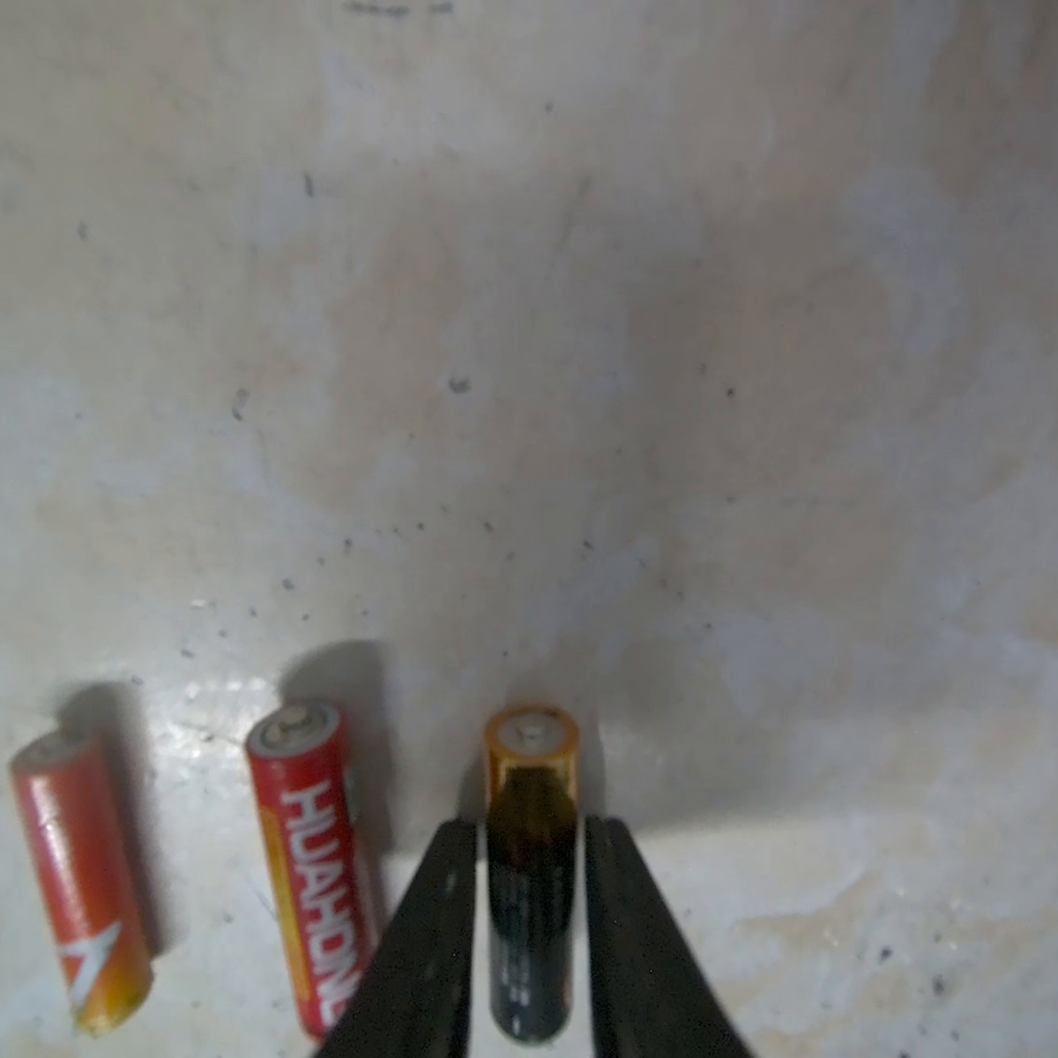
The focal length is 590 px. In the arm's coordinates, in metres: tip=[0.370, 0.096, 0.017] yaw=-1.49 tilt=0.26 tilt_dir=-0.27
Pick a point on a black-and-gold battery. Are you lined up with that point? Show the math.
Black-and-gold battery: at (530, 880)
Going straight down, the gripper lands at: (532, 863)
Offset right in the picture ~ -0.002 m
Offset up in the picture ~ 0.005 m, ignoring height (the point only appears below the landing spot because of the viewpoint)
Picture right, in the arm's axes = (cos(yaw), sin(yaw)) = (cos(-1.49), sin(-1.49)) = (0.081, -0.997)
Picture up, in the arm's axes = (-sin(yaw), cos(yaw)) = (0.997, 0.081)
Move = offset right * picture right + offset up * picture up = -0.002 * (0.081, -0.997) + 0.005 * (0.997, 0.081) = (0.005, 0.002) m
Goal = tip + move = (0.370, 0.096) + (0.005, 0.002) = (0.375, 0.098) m
Distance to move = sqrt(0.005**2 + 0.002**2) = 0.005 m
Lined up (within 0.02 m)? 0.005 < 0.02, so yes
